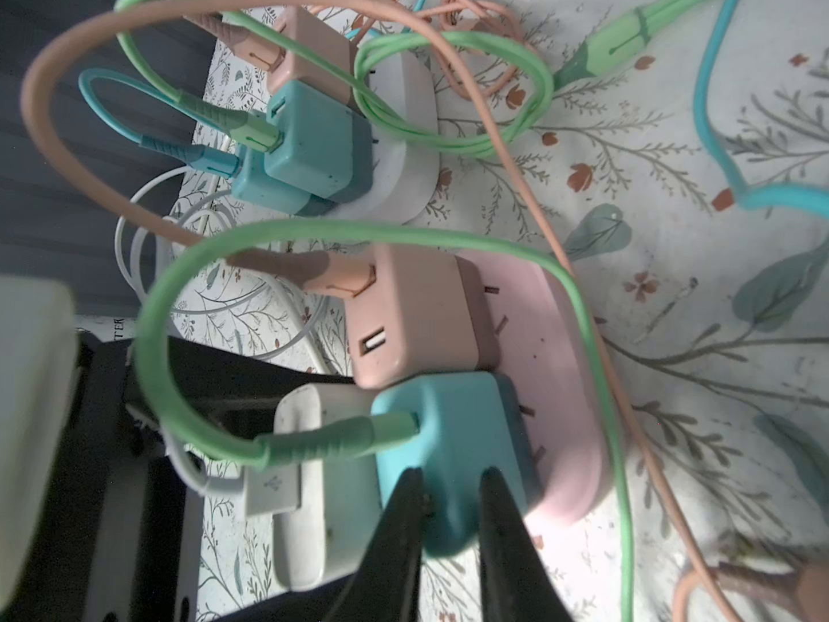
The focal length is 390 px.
### Would the gripper be moving away from the pink oval plastic socket block at pixel (543, 360) if it shifted to the right? Yes or no?
no

### How must the pink oval plastic socket block at pixel (543, 360) translate in the camera frame (left/right, up/down, forward/back) to arrive where the teal cube-shaped plastic plug at pixel (470, 437) is? I need it in inches.
left: 1.0 in, down: 0.5 in and back: 1.0 in

